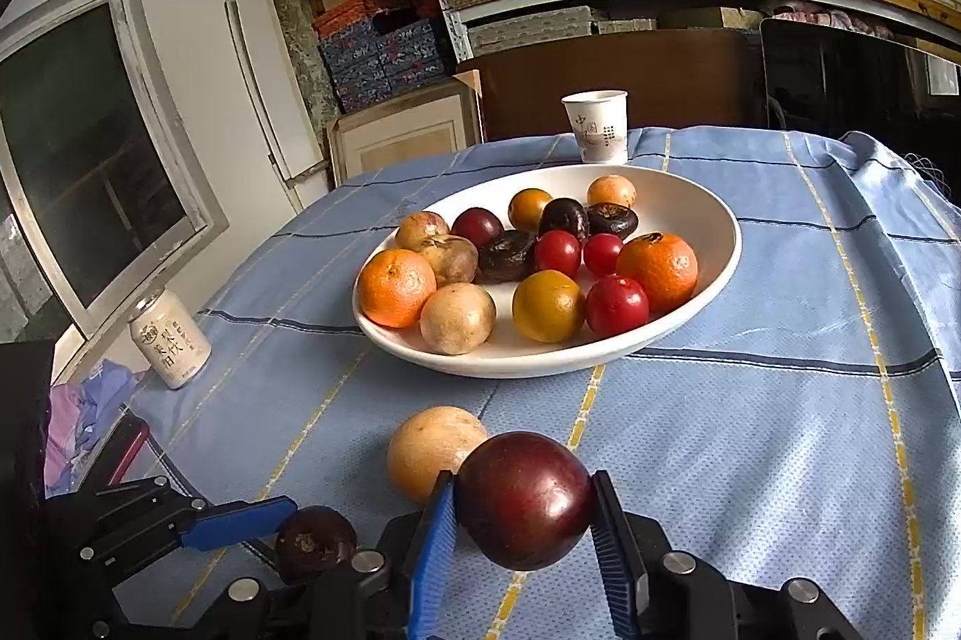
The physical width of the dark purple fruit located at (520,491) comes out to 3.7 centimeters.
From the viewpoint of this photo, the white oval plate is 29.3 centimeters away.
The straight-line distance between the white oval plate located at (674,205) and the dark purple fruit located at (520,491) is 27.0 centimeters.
